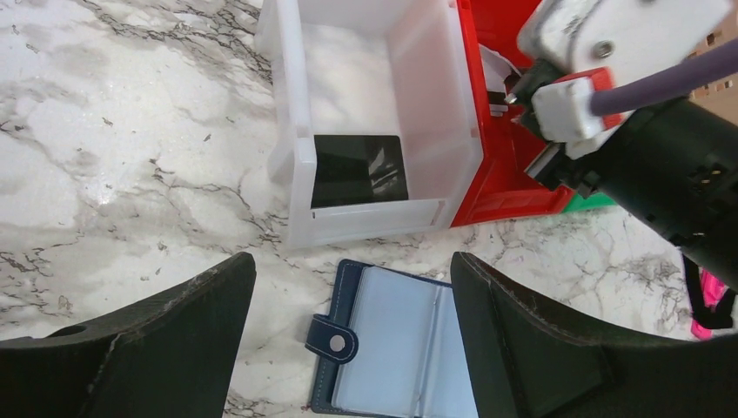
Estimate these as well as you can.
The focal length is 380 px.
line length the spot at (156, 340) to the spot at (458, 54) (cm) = 23.2
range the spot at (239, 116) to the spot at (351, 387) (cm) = 19.8
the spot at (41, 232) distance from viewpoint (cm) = 20.2
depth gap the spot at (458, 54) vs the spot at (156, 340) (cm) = 16.4
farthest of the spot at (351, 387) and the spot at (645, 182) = spot at (351, 387)
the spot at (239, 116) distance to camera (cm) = 25.6
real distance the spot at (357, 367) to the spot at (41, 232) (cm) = 20.1
